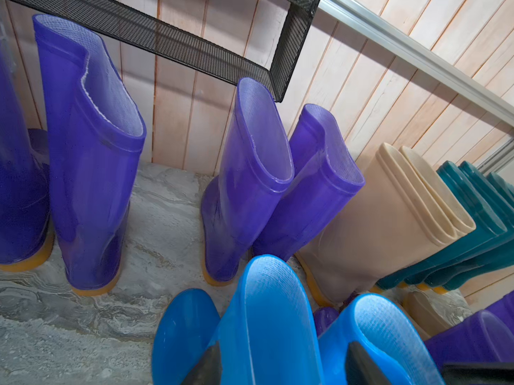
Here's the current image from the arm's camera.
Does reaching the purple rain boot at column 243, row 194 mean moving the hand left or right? Left, judging by the image.
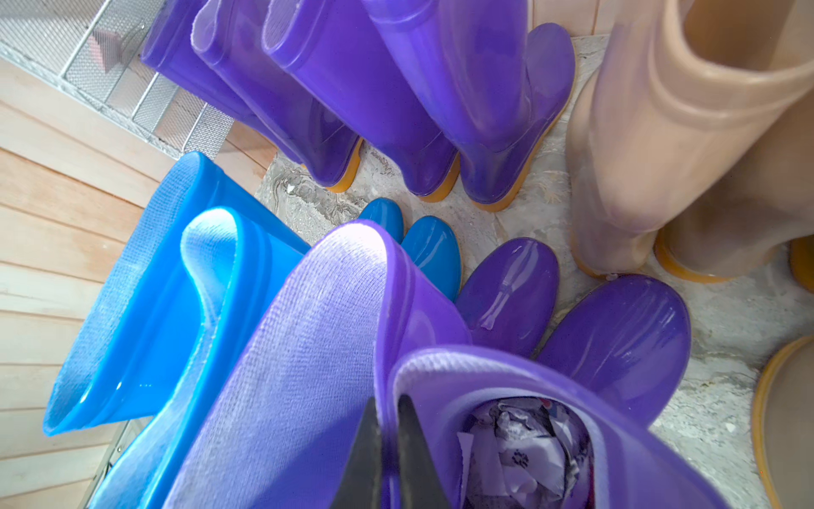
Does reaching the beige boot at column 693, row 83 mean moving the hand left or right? Right, judging by the image.
